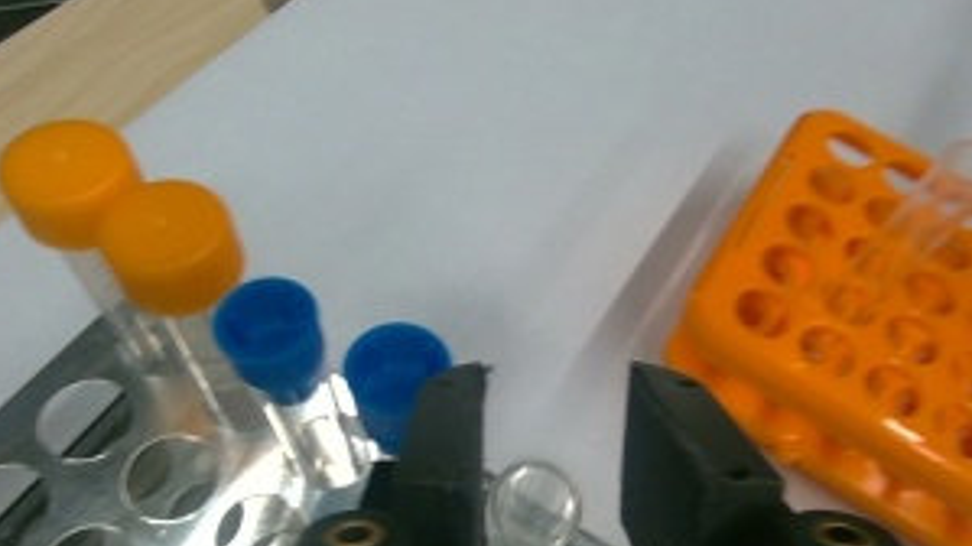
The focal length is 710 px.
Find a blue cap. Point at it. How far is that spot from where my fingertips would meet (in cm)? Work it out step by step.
Where the fingertips would meet: pixel (550, 424), depth ≈ 11.4 cm
Blue cap: pixel (268, 333), depth ≈ 11.0 cm
Ahead = object depth - fingertip depth = 11.0 - 11.4 = -0.4 cm
Right of the fingertips ≈ -4.4 cm
Down from the fingertips ≈ -1.4 cm
Distance = √(ahead² + right² + down²) = √((-0.4)² + (-4.4)² + (-1.4)²) = 4.6 cm
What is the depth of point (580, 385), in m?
0.254
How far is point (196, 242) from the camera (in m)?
0.110
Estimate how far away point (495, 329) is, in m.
0.260
